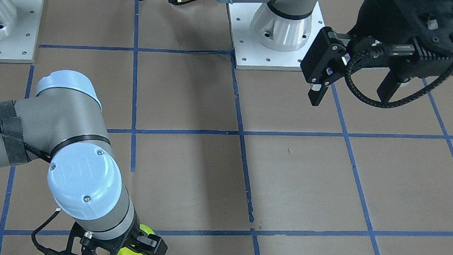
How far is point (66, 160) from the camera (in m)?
0.48
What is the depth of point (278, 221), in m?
0.88
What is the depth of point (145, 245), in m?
0.67
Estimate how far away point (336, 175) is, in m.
0.94
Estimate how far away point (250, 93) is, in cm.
103.9
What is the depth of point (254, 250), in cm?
84.6
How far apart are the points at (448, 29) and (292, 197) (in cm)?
56.2
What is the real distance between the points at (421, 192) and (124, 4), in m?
0.85
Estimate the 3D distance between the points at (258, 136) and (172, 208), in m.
0.27
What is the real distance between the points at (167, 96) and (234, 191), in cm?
28.4
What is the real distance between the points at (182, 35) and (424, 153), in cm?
63.4
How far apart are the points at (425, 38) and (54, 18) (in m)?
0.96
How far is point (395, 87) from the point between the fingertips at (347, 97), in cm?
5.4
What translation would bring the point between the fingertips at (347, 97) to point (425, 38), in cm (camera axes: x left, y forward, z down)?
0.5, -17.4, -2.3
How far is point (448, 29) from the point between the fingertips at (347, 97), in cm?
17.9
